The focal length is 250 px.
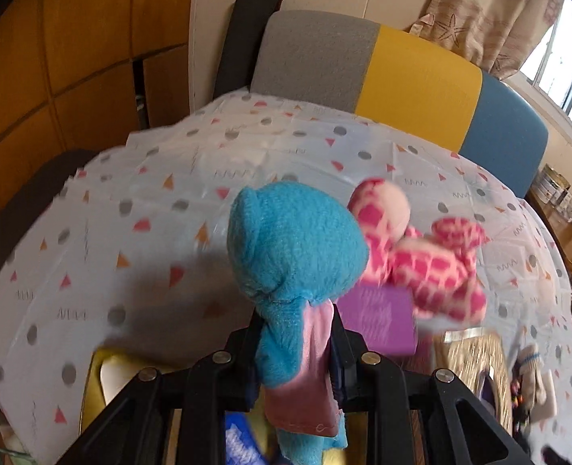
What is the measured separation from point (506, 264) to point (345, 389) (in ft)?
1.787

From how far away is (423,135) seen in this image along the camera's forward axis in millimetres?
669

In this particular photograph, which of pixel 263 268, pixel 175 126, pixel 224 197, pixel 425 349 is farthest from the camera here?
pixel 175 126

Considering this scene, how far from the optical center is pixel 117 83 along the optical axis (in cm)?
65.6

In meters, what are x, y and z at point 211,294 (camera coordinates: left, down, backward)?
(0.089, 0.072, -0.278)

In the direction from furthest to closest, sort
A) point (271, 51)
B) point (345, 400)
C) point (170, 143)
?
point (271, 51), point (170, 143), point (345, 400)

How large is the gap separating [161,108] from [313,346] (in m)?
1.246

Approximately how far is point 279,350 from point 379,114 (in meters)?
0.798

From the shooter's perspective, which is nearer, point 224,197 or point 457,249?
point 457,249

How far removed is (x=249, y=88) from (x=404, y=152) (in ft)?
1.942

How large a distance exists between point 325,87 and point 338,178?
17.52 inches

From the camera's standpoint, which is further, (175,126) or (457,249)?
(175,126)

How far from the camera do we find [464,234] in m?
0.223

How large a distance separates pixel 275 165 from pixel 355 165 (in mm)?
167

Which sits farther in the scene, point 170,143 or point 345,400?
point 170,143

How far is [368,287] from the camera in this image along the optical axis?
194 millimetres

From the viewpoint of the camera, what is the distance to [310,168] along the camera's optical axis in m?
0.457

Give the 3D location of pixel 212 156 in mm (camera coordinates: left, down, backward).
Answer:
(137, -143, -435)

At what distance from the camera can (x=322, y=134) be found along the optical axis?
21.07 inches

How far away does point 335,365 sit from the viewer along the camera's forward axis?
0.075m

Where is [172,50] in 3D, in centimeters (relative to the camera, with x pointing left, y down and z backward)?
(53.8, -85.8, -83.5)

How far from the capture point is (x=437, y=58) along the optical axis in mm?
530

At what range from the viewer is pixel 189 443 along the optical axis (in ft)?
0.128
